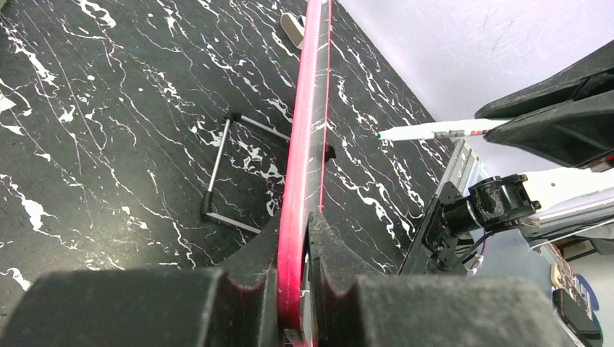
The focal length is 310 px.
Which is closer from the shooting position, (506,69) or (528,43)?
(528,43)

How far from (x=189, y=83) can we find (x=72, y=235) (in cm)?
22.2

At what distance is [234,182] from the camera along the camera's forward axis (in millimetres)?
379

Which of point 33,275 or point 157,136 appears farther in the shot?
point 157,136

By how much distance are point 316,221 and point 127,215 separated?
0.250 metres

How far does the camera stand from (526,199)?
46.8 cm

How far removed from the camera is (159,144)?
0.345 m

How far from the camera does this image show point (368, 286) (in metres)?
0.033

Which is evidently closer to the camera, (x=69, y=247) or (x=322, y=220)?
(x=322, y=220)

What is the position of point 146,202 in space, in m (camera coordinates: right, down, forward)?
(-0.155, 0.026, 0.313)

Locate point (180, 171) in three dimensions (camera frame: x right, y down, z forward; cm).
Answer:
(-13.4, -0.5, 34.6)

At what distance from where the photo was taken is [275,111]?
0.467 m

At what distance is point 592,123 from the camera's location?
18.8 cm

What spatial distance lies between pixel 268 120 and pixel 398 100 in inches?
14.54

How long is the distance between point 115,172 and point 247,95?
0.209 m

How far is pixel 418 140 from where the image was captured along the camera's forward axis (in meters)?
0.670

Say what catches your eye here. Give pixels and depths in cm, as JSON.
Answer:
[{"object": "thin bent metal rod", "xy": [221, 150], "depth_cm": 38.5}]

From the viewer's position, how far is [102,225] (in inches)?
11.16
